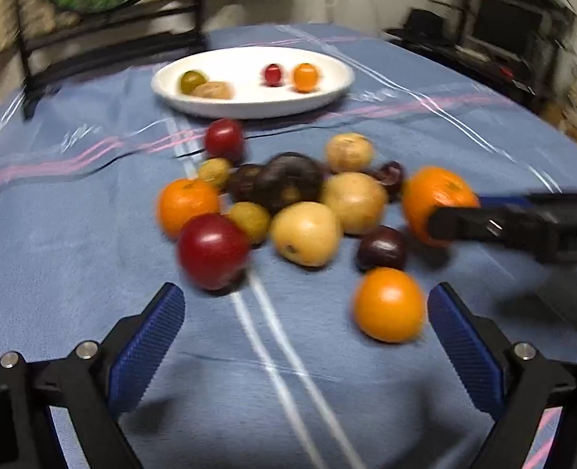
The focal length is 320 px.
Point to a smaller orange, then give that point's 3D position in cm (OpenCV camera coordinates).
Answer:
(389, 305), at (4.6, 3.4, 14.0)

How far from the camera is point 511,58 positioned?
1051 mm

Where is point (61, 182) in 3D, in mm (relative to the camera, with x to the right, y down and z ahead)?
(-211, -40, 234)

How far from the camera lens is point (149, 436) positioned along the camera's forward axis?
4.41 inches

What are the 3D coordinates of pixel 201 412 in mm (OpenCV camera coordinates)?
(-40, 82, 124)

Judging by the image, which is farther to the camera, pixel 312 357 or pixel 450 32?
pixel 450 32

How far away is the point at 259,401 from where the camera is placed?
13.0cm

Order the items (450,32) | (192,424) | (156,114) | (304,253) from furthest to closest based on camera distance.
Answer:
1. (450,32)
2. (156,114)
3. (304,253)
4. (192,424)

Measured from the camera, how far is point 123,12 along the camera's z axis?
78.6 cm

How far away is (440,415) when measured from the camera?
0.117m

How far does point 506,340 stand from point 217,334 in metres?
0.130

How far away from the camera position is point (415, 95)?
0.382 meters

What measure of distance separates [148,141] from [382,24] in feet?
4.748

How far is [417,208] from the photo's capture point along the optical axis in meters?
0.171

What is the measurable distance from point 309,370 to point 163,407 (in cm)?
7.2

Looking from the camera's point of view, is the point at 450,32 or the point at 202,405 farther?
the point at 450,32

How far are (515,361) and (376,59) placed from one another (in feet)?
1.844

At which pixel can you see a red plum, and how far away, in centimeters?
[213,251], 15.7 centimeters

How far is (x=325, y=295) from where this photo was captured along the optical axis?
0.176 m
